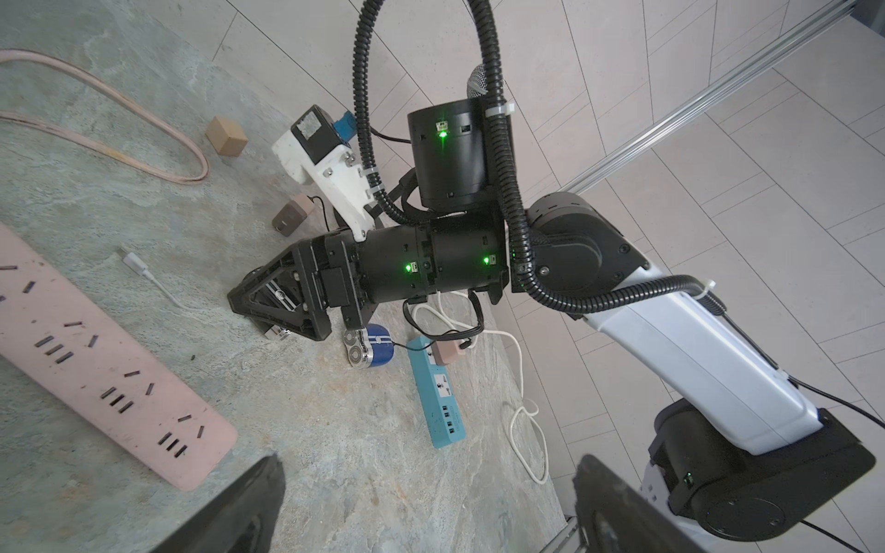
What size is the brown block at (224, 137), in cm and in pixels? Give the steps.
Actual span ≈ 4.2 cm
Endpoints: (216, 151), (235, 122)
Apparent span = √((235 − 216)² + (151 − 122)²) = 35 px
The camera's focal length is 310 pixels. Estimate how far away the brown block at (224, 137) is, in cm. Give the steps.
Distance from the camera = focal length × actual span ÷ apparent span = 310 × 4.2 ÷ 35 = 37.2 cm
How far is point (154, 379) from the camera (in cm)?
22.5
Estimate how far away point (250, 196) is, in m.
0.368
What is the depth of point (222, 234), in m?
0.318
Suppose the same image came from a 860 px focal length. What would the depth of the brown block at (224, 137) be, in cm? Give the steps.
Distance from the camera = focal length × actual span ÷ apparent span = 860 × 4.2 ÷ 35 = 103.2 cm
